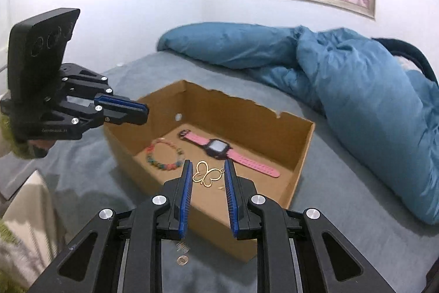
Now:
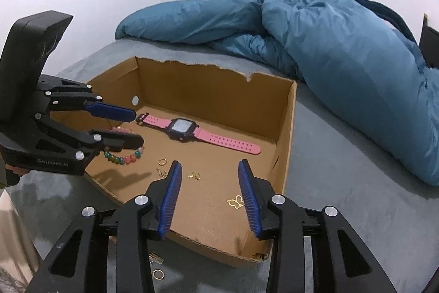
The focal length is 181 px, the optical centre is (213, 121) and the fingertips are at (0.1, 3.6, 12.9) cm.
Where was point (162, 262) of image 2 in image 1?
[188, 250]
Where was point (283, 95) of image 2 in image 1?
[304, 133]
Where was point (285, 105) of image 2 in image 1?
[304, 141]
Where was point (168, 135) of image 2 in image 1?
[205, 151]
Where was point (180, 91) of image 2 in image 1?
[220, 116]
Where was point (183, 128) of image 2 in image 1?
[218, 148]
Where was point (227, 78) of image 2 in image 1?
[261, 113]
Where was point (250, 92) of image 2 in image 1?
[278, 127]
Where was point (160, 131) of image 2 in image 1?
[198, 147]
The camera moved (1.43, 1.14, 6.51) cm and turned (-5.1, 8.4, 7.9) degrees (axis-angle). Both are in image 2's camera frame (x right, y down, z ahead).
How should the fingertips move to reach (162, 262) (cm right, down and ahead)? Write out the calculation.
Match in image 1: (188, 250)
Lens distortion: too large to triangulate
Depth ≈ 15.2 cm
Right of the camera ≈ -5.7 cm
Down from the camera ≈ 15.9 cm
Offset = (right, down, depth) − fingertips = (-5.7, 15.9, 15.2) − (0.1, 3.6, 12.9) = (-5.8, 12.3, 2.3) cm
Between the fingers? no
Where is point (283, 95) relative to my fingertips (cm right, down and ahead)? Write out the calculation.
Match in image 1: (304, 133)
Lens distortion: small
Without the rotation = (304, 133) rotated by (5.1, -8.4, -7.9) degrees = (273, 107)
Disparity in y = 107 − 95 = 12 px
Pixels from centre = 107 − 121 = -14 px
Depth = (focal length × move down − pixels from centre × move ahead) / disparity = (181 × 1.14 − (-14) × 6.51) / 12 = (206.34 − (-91.14)) / 12 = 297.48 / 12 = 24.8 cm
Right of the camera ≈ 10.3 cm
Down from the camera ≈ -3.8 cm
Offset = (right, down, depth) − fingertips = (10.3, -3.8, 24.8) − (0.1, 3.6, 12.9) = (10.2, -7.4, 11.9) cm
Between the fingers? no
